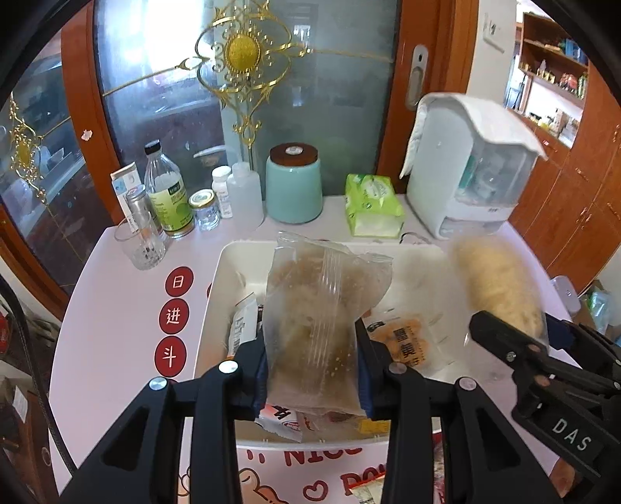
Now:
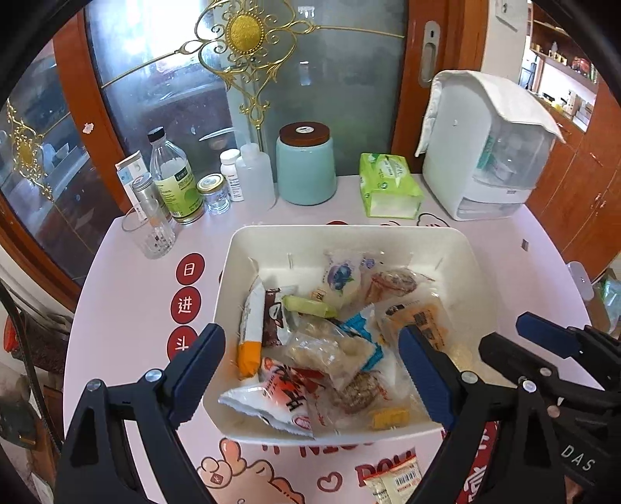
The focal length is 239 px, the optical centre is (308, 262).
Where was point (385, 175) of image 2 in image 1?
[369, 196]
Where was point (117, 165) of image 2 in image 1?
[112, 175]
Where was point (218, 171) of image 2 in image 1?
[210, 187]
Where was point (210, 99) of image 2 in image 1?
[205, 116]
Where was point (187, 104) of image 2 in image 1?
[183, 120]
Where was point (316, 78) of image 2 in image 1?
[308, 99]
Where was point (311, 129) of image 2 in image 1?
[300, 150]
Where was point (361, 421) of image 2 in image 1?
[347, 428]
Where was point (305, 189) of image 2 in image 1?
[292, 208]
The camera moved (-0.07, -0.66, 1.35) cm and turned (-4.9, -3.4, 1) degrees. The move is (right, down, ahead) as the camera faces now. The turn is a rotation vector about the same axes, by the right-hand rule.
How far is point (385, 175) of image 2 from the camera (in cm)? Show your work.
In image 1: (369, 196)
Lens distortion: too large to triangulate
Depth by eye ≈ 38.2 cm
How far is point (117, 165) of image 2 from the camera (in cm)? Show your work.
In image 1: (112, 175)
Lens distortion: too large to triangulate
Depth by eye ≈ 34.9 cm
